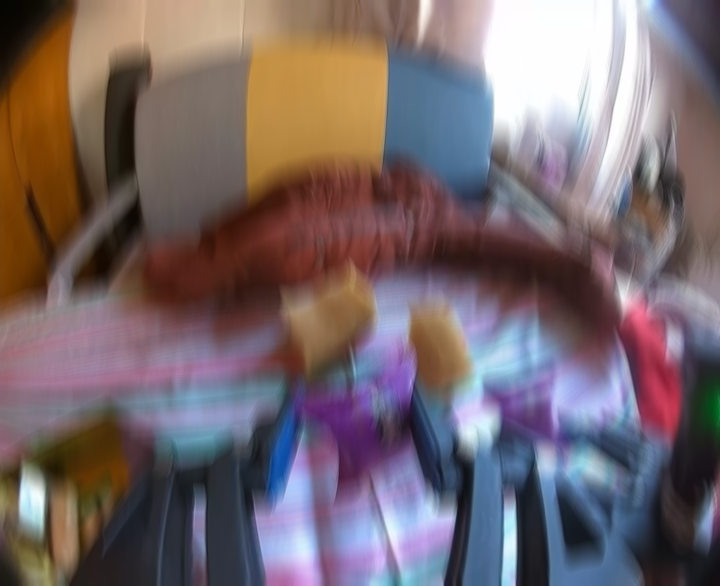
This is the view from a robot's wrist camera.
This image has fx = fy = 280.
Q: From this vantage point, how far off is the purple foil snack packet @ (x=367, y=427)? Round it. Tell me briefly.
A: Maybe 0.10 m.
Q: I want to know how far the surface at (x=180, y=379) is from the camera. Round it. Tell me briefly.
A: 0.21 m or so.
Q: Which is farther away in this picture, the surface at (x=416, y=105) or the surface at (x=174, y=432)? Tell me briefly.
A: Probably the surface at (x=416, y=105).
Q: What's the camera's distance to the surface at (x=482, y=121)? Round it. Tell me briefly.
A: About 0.63 m.
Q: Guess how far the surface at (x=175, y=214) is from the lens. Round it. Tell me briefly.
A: Estimated at 0.66 m.
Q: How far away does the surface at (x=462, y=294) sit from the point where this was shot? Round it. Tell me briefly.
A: 0.32 m, roughly.
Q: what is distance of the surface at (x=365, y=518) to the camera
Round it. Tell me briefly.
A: Somewhere near 0.16 m.
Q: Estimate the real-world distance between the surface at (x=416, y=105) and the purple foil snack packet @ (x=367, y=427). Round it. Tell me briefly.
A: Estimated: 0.81 m.
